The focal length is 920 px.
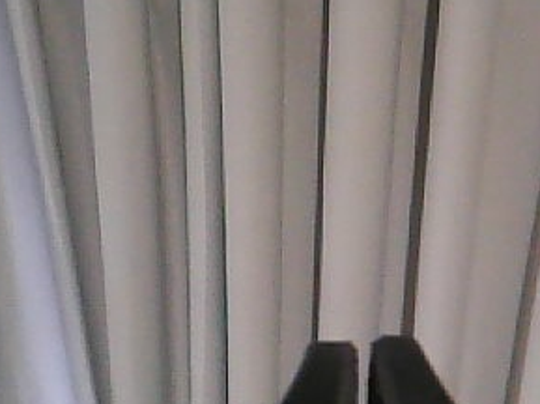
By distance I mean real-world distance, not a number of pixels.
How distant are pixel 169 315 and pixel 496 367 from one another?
1.296 ft

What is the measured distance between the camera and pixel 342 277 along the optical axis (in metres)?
1.026

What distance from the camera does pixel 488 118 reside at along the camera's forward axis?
94.2 centimetres

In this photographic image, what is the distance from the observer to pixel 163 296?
1.084 m

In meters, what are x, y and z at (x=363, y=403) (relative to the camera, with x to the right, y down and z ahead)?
(0.056, 0.119, 0.550)

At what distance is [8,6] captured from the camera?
2.973 ft

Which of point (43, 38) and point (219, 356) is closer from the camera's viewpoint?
point (43, 38)

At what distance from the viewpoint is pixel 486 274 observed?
1.037 metres

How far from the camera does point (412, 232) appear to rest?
1041 millimetres

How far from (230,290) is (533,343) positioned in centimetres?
34.8

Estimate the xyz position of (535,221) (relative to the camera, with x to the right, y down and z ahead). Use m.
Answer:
(0.299, 0.023, 1.020)

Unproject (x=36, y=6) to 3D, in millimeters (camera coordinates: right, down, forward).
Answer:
(-221, -188, 914)

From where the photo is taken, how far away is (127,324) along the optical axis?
106.6 cm

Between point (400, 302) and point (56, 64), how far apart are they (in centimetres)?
46.3

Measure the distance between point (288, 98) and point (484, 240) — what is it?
0.897 feet

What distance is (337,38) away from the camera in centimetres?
90.1

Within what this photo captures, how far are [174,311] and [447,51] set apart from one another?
44.2 centimetres

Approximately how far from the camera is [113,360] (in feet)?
3.565

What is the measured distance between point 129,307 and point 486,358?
1.383 ft
